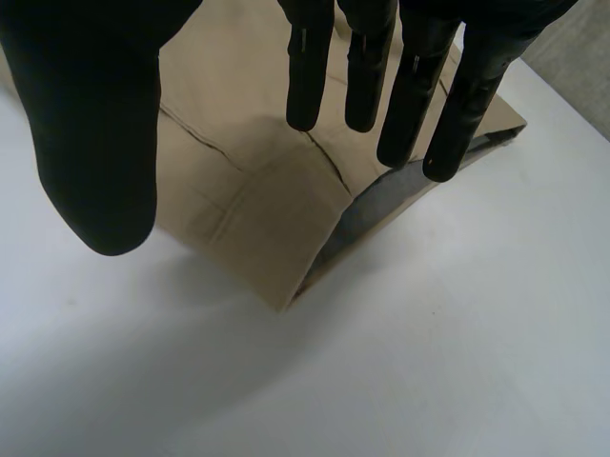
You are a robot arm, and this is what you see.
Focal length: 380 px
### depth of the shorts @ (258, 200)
Roughly 0.197 m.

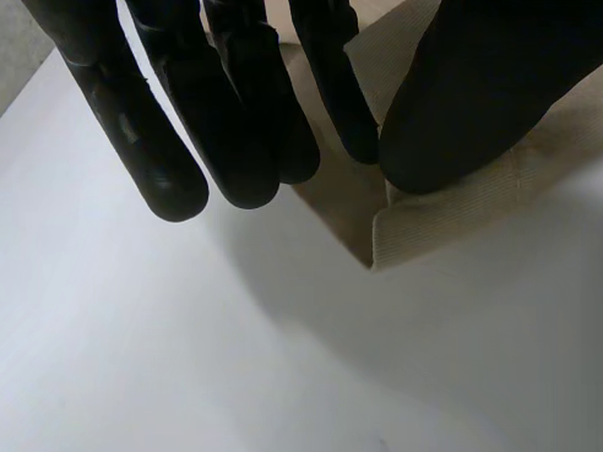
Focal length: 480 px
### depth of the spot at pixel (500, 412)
Roughly 0.107 m.

